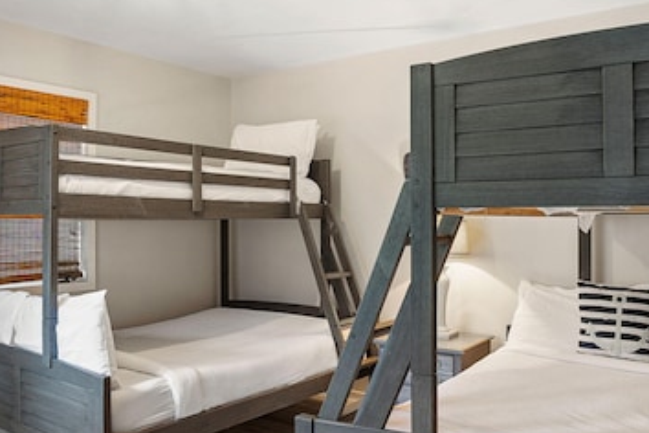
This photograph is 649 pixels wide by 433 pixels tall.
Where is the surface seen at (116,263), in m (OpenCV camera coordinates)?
(-1.39, 0.32, 4.21)

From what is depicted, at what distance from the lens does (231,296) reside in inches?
198

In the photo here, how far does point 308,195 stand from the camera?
13.9 feet

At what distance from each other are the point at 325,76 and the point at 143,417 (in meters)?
2.77

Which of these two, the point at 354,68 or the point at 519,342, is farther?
the point at 354,68

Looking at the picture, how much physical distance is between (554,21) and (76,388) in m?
3.18

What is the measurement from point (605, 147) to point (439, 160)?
43cm

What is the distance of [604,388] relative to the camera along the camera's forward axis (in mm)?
2465

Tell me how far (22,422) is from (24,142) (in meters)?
1.31

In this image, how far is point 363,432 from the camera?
1815 millimetres

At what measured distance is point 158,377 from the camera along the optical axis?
9.33 ft

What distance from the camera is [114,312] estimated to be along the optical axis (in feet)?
13.8

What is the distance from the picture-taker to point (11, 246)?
374cm

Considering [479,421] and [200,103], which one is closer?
[479,421]

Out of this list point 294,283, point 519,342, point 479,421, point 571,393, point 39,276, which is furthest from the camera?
point 294,283

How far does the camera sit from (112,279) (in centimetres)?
418

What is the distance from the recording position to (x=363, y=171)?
436cm

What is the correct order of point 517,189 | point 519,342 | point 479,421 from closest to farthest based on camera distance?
point 517,189, point 479,421, point 519,342

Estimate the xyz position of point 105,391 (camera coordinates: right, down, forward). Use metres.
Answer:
(-0.87, 0.70, 2.50)

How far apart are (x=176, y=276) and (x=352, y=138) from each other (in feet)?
5.40

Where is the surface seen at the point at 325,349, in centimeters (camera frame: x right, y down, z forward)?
(1, 81, 373)

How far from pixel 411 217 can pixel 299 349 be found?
79.8 inches

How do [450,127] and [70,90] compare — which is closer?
[450,127]
